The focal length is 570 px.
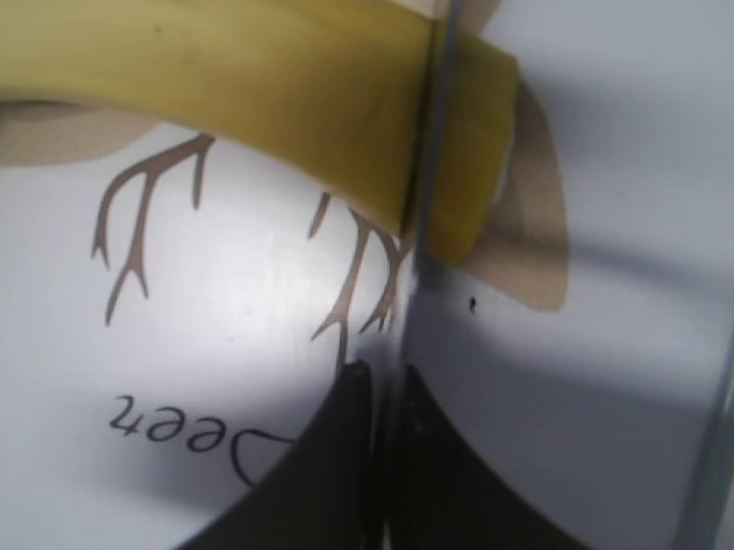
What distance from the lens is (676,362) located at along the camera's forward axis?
127 mm

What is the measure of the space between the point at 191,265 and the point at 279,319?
0.02 meters

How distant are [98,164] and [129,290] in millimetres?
29

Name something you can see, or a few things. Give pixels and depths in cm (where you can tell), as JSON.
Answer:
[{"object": "banana", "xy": [262, 101]}, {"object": "blade", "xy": [434, 136], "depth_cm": 11.2}]

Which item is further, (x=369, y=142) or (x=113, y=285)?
(x=113, y=285)

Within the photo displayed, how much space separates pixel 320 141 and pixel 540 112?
5.0cm

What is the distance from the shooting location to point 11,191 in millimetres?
131

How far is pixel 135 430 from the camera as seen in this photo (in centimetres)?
13.4

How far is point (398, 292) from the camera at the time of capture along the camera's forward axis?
0.13 metres

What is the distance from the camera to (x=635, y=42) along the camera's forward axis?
0.399 feet

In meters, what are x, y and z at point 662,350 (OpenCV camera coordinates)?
(0.065, 0.017, 0.127)

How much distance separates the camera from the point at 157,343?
132mm

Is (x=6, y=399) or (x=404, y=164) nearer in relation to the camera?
(x=404, y=164)

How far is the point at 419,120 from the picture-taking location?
0.11 meters

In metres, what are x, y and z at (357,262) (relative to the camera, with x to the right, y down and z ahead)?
(-0.002, -0.003, 0.128)

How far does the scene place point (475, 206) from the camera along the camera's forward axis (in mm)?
112

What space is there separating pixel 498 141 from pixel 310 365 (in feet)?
0.21
